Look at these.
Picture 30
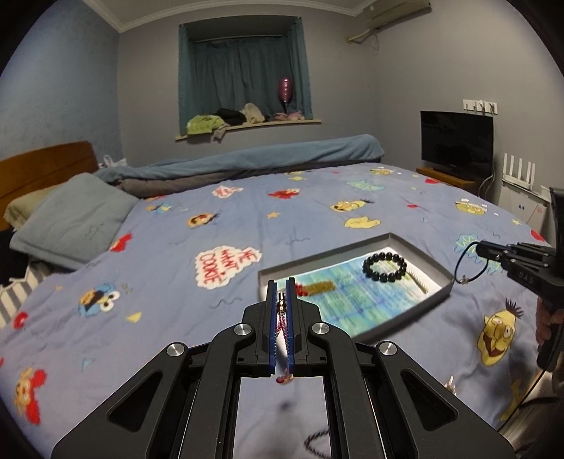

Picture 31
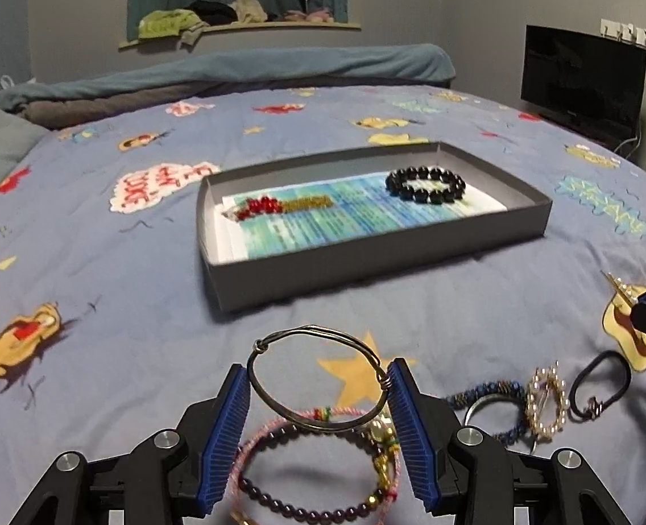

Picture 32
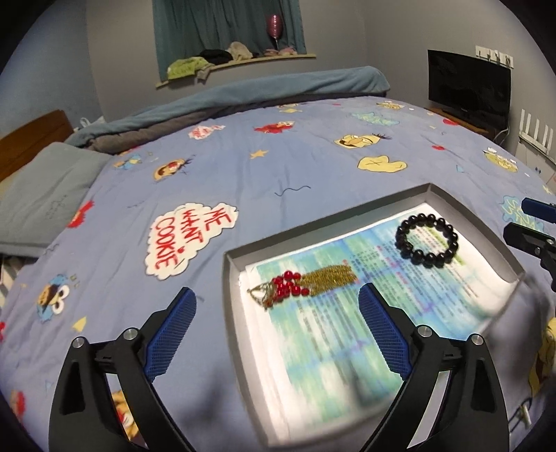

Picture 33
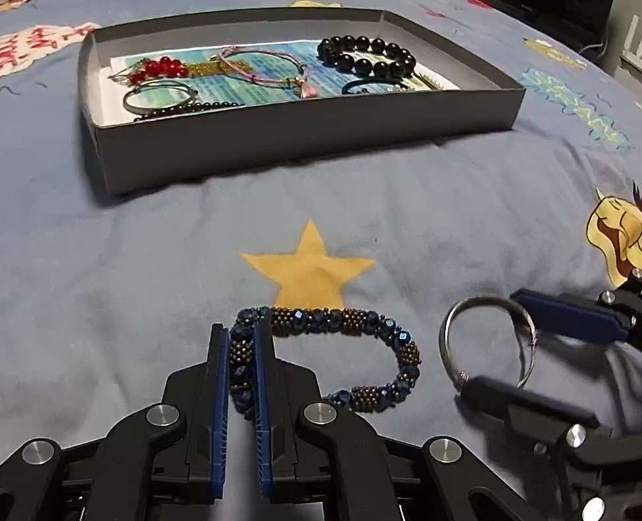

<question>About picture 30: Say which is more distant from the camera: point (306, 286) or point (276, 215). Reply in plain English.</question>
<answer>Point (276, 215) is deeper.</answer>
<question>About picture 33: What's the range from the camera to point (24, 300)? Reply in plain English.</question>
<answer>The depth is 0.115 m.</answer>
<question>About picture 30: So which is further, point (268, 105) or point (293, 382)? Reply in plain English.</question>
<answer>My answer is point (268, 105).</answer>
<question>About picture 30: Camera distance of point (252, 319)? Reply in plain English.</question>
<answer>Point (252, 319) sits about 0.089 m away.</answer>
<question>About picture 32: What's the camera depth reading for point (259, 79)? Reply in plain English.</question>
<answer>Approximately 0.903 m.</answer>
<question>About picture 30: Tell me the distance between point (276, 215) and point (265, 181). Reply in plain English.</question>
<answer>Around 0.444 m.</answer>
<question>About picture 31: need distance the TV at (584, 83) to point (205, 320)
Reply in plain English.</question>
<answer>Roughly 1.786 m.</answer>
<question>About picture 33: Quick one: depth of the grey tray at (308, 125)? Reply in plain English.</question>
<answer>0.192 m, roughly.</answer>
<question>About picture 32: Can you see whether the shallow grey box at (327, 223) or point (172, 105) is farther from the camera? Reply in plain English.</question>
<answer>The more distant is point (172, 105).</answer>
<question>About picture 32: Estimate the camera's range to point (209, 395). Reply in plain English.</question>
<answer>Its depth is about 0.137 m.</answer>
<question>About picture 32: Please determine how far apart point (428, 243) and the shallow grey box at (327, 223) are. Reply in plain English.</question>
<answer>approx 0.132 m</answer>
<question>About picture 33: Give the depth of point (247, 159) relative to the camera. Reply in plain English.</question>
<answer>Close to 0.189 m.</answer>
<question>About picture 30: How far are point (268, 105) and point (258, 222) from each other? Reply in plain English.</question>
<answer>Looks like 2.587 m.</answer>
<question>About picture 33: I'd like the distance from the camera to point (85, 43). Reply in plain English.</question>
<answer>Roughly 0.230 m.</answer>
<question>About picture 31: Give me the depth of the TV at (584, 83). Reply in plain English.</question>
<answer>Roughly 1.111 m from the viewpoint.</answer>
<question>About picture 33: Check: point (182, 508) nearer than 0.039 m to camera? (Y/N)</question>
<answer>N</answer>
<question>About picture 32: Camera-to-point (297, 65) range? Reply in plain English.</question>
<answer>It's roughly 1.728 m from the lens.</answer>
